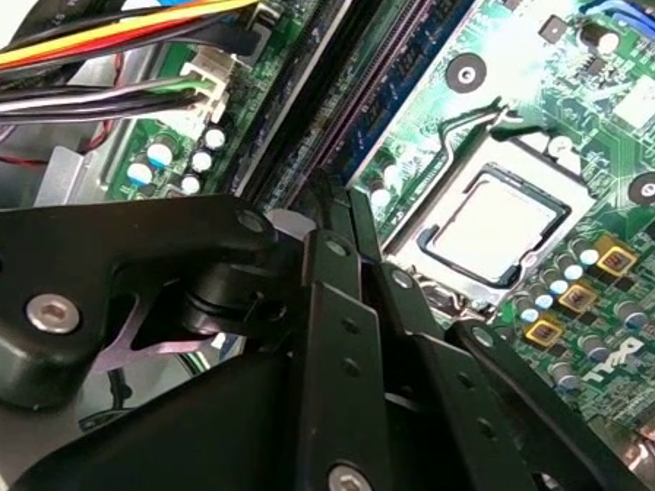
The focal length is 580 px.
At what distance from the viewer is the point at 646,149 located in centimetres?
19.0

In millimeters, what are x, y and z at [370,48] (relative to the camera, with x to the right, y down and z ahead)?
(12, -56, 167)

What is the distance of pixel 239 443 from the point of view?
0.073m

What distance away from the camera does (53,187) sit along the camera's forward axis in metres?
0.196

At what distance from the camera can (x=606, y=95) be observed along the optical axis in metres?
0.180

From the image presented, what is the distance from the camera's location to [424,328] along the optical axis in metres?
0.119

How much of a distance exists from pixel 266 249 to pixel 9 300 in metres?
0.054

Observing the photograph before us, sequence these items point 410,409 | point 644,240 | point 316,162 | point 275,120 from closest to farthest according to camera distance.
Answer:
1. point 410,409
2. point 275,120
3. point 316,162
4. point 644,240

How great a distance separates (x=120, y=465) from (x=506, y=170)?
0.156m

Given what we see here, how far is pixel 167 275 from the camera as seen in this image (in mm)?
103

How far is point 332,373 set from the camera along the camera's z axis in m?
0.084

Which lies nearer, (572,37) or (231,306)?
(231,306)

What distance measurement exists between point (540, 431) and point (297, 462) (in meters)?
0.062

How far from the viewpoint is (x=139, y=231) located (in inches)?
3.85

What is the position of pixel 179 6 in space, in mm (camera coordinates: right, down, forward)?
(-32, -51, 121)

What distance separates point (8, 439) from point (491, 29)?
0.517 feet

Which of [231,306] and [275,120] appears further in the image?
[275,120]

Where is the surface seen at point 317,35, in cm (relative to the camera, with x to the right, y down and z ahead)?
(-0.3, -5.7, 15.8)

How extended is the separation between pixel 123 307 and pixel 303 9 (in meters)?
0.104

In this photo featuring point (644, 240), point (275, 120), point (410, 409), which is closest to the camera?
point (410, 409)

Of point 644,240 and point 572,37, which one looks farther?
point 644,240

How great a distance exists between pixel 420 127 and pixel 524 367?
8.7 centimetres

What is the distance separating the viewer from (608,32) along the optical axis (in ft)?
0.548
